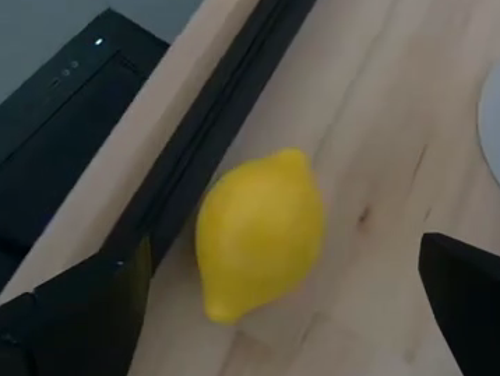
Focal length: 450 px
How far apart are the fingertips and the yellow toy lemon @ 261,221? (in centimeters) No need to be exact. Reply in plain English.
Close to 3 cm.
